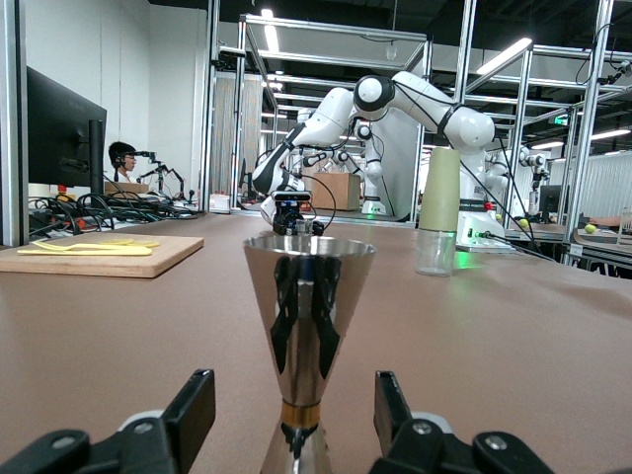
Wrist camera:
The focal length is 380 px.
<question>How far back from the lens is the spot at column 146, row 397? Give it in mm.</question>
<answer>237mm</answer>
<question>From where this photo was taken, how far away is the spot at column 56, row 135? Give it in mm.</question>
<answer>1201mm</answer>
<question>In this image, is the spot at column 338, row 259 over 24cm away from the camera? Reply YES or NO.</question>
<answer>NO</answer>
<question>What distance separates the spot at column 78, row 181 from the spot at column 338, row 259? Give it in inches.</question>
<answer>59.2in</answer>
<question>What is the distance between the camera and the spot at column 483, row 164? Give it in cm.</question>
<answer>112.1cm</answer>
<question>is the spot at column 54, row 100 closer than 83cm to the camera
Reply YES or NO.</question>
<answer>NO</answer>
